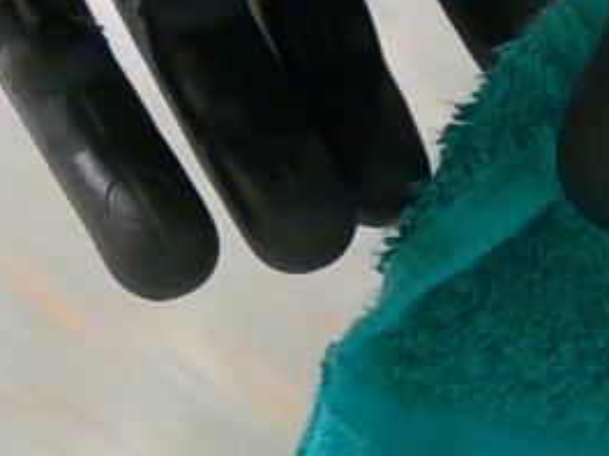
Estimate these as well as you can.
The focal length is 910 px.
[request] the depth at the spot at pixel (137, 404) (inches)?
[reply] The camera is 22 in from the spot at pixel (137, 404).
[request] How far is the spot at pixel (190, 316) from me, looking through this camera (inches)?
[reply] I'd say 23 in.
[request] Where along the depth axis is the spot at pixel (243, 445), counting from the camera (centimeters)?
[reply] Its depth is about 55 cm.
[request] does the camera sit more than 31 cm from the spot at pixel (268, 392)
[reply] Yes.
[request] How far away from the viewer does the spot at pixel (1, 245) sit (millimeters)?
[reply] 605 mm.
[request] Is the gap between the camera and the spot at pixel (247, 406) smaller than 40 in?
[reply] Yes.
